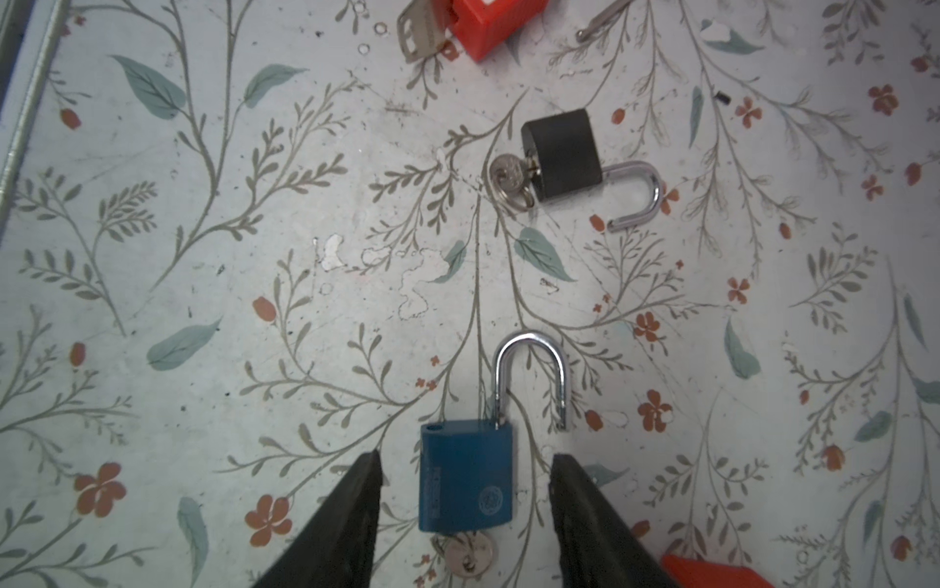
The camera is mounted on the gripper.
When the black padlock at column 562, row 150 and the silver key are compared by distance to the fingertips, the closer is the silver key.
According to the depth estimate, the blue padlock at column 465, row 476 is 12.6 cm from the camera.
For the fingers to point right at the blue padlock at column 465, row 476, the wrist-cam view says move down.
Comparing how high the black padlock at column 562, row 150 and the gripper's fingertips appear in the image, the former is higher.
